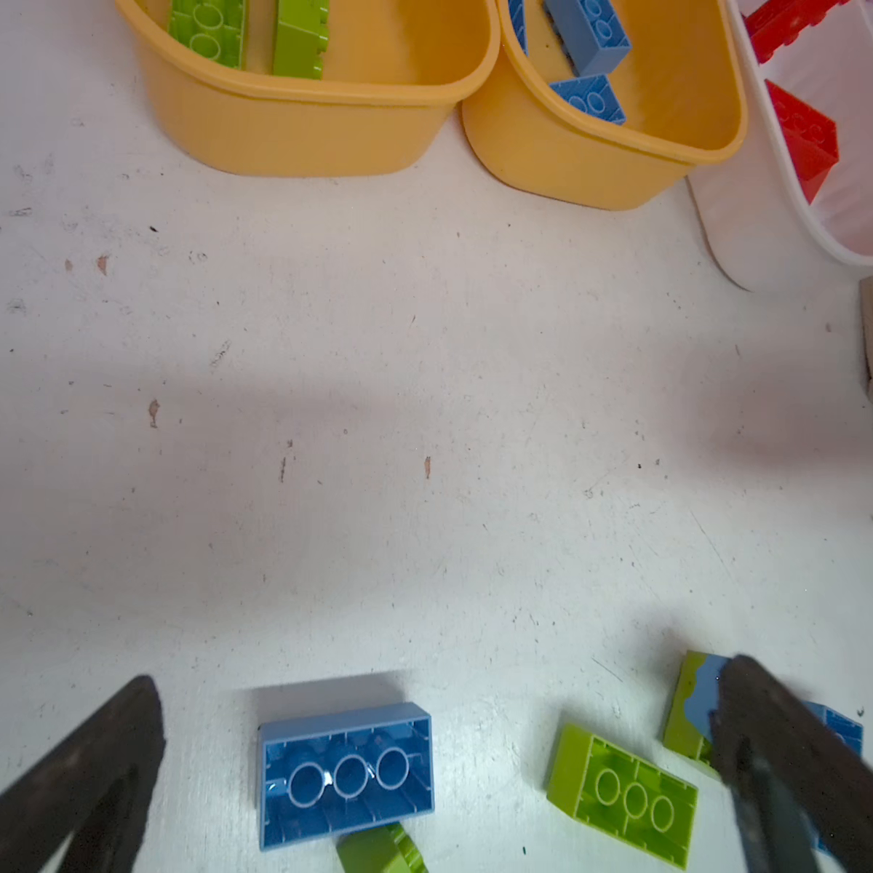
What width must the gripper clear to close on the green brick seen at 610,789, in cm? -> 3 cm
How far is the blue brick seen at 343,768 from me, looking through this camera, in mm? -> 181 mm
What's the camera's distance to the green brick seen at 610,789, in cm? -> 21 cm
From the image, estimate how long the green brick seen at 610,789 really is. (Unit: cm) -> 7 cm
